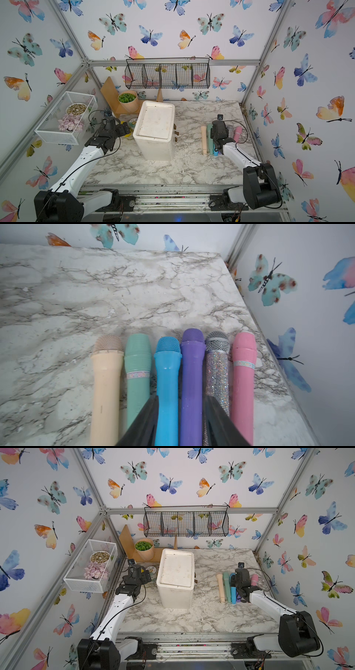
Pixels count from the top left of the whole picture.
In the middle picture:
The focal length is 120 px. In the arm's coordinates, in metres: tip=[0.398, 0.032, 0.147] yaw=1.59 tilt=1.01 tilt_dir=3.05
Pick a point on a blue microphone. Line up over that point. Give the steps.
Blue microphone: pixel (167, 377)
Spot straight below the gripper: (167, 409)
Offset right in the picture ≈ -0.001 m
Offset up in the picture ≈ 0.040 m
Picture right, in the arm's axes = (cos(yaw), sin(yaw)) = (cos(1.59), sin(1.59)) = (-0.019, 1.000)
Picture up, in the arm's axes = (-sin(yaw), cos(yaw)) = (-1.000, -0.019)
Move = offset right · picture right + offset up · picture up = -0.001 · (-0.019, 1.000) + 0.040 · (-1.000, -0.019) = (-0.040, -0.002) m
New position = tip + move = (0.398, 0.032) + (-0.040, -0.002) = (0.358, 0.030) m
Distance to move = √((-0.040)² + (-0.002)²) = 0.040 m
Lined up before moving (within 0.02 m)? 0.040 ≥ 0.02, so no
